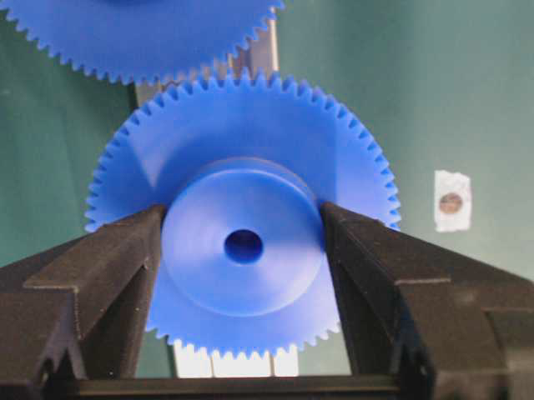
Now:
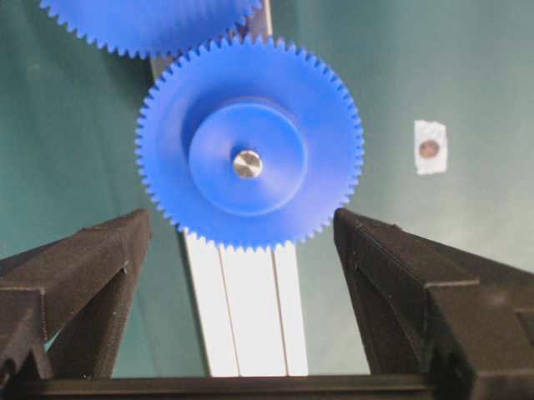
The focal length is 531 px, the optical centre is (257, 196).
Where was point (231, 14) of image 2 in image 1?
[231, 40]
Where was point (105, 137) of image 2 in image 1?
[81, 175]
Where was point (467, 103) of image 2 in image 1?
[496, 154]
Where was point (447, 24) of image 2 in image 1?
[477, 64]
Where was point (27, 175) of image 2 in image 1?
out of view
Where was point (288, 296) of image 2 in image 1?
[283, 364]
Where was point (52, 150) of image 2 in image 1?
[20, 187]
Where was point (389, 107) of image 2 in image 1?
[407, 154]
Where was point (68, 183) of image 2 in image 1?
[37, 225]
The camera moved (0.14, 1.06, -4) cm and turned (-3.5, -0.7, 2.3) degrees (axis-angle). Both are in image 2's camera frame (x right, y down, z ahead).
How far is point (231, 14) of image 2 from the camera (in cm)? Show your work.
Same point in image 1: (231, 40)
Lens distortion: small
Without the rotation = (231, 40) rotated by (3.5, 0.7, -2.3) degrees = (230, 5)
Parallax in y = 5 - 14 = -9 px, too small to triangulate
Estimated depth ~ 23.4 cm
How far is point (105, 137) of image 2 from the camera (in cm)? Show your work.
Same point in image 1: (81, 175)
Lens distortion: small
Without the rotation = (81, 175) rotated by (3.5, 0.7, -2.3) degrees = (86, 150)
Parallax in x = 86 - 105 = -19 px
Pixels from centre = 86 - 257 = -171 px
Depth = (focal length * move right - pixels from centre * move ahead) / parallax = (531 * 0.14 - (-171) * (-4)) / (-19) = (74.34 - 684) / (-19) = -609.66 / (-19) = 32.1 cm
